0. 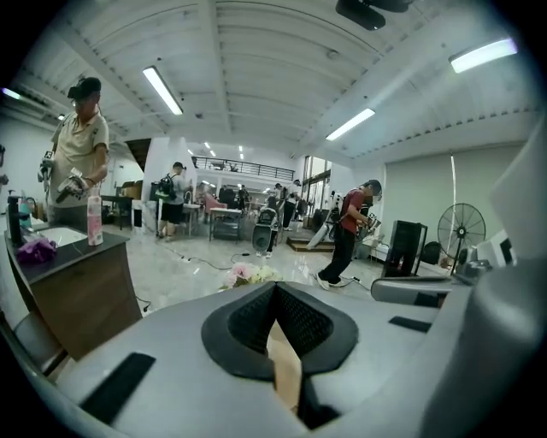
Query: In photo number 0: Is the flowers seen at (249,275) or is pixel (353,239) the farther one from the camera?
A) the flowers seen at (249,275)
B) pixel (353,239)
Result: B
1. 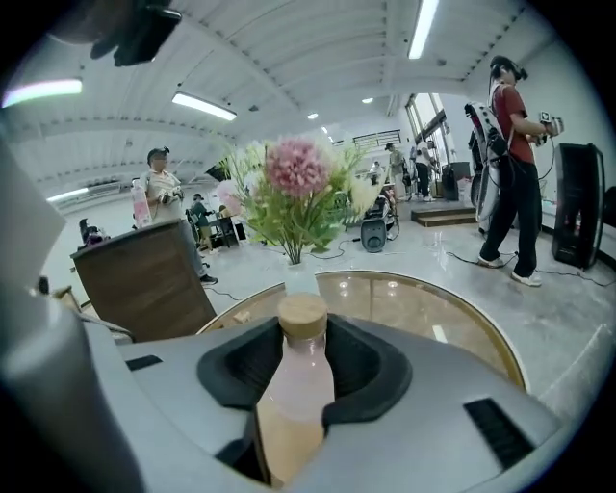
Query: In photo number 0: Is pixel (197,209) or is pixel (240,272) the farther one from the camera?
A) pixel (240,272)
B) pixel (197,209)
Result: B
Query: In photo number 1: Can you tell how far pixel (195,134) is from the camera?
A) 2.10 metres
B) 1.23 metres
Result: A
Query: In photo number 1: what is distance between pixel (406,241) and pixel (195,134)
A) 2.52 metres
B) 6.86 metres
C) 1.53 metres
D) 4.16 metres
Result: D
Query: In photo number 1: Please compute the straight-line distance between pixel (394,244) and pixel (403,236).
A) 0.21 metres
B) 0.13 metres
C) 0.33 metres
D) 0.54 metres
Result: C
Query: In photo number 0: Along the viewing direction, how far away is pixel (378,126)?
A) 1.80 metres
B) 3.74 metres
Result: A
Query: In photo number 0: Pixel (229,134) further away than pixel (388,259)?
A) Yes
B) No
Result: A
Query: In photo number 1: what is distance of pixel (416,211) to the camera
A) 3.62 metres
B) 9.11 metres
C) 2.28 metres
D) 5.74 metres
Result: C
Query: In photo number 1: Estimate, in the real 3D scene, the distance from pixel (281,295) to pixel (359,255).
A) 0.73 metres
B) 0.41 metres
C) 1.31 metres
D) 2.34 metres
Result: C
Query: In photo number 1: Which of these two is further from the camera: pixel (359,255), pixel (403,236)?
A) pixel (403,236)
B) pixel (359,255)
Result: A
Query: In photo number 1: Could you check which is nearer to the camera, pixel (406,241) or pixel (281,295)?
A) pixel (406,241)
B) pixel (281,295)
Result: B
